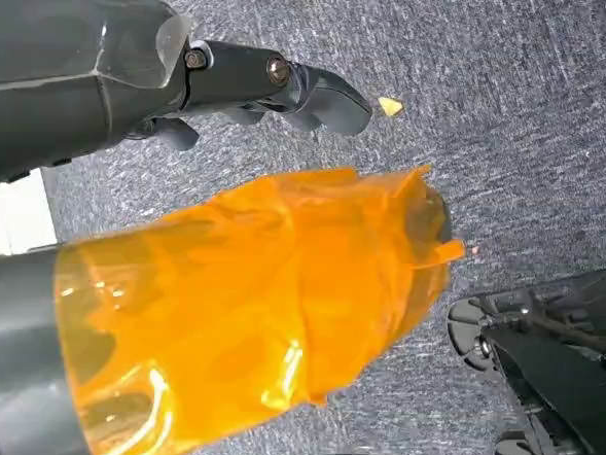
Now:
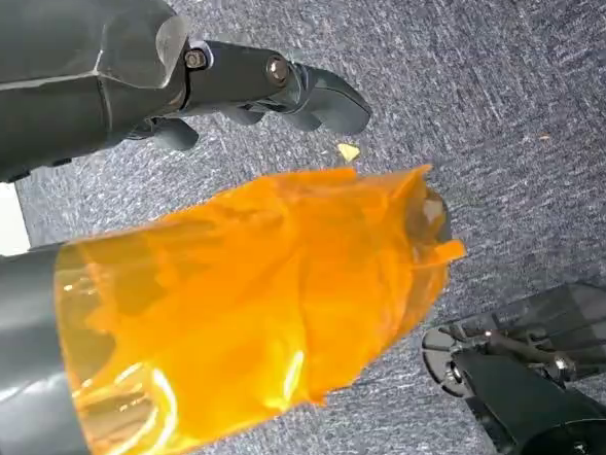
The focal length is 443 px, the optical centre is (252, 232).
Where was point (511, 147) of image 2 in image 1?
[577, 113]
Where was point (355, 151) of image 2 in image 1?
[397, 106]
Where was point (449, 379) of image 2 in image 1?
[475, 353]
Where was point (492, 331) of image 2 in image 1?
[529, 309]
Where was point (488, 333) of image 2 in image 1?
[524, 310]
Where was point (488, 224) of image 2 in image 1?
[537, 196]
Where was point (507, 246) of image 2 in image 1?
[555, 221]
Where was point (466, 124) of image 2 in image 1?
[528, 83]
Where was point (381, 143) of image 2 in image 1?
[427, 99]
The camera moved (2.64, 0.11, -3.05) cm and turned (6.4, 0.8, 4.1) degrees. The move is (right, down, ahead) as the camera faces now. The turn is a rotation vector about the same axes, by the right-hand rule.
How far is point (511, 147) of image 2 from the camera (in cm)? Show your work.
Match in image 1: (577, 113)
Lens distortion: small
Without the rotation = (577, 113) rotated by (-6.4, -0.8, -4.1) degrees = (552, 144)
Disparity in x = 552 - 511 = 41 px
Pixels from centre = 552 - 252 = 300 px
Depth = (focal length * move right - pixels from centre * move ahead) / disparity = (443 * 2.64 - 300 * (-3.05)) / 41 = (1169.52 - (-915)) / 41 = 2084.52 / 41 = 50.8 cm
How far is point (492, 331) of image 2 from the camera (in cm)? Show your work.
Match in image 1: (529, 309)
Lens distortion: small
Without the rotation = (529, 309) rotated by (-6.4, -0.8, -4.1) degrees = (533, 340)
Disparity in x = 533 - 492 = 41 px
Pixels from centre = 533 - 252 = 281 px
Depth = (focal length * move right - pixels from centre * move ahead) / disparity = (443 * 2.64 - 281 * (-3.05)) / 41 = (1169.52 - (-857.05)) / 41 = 2026.57 / 41 = 49.4 cm
